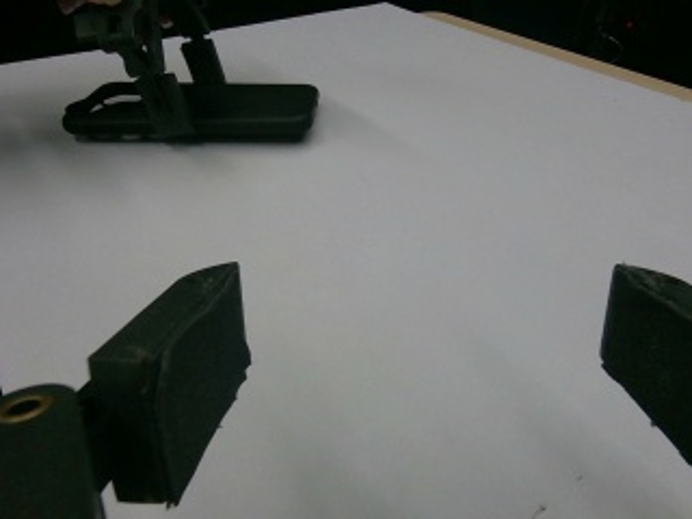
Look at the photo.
distance camera to the surface at (x=489, y=206): 10.5 inches
the surface at (x=580, y=232) camera depth: 9.7 inches
camera range to the surface at (x=184, y=336): 2.8 inches
nearest to cam (the surface at (x=675, y=180)|the surface at (x=113, y=308)): the surface at (x=113, y=308)
deeper object, the surface at (x=228, y=65) vs the surface at (x=316, y=191): the surface at (x=228, y=65)
the surface at (x=675, y=180) to the surface at (x=489, y=206) straight line: 5.1 inches
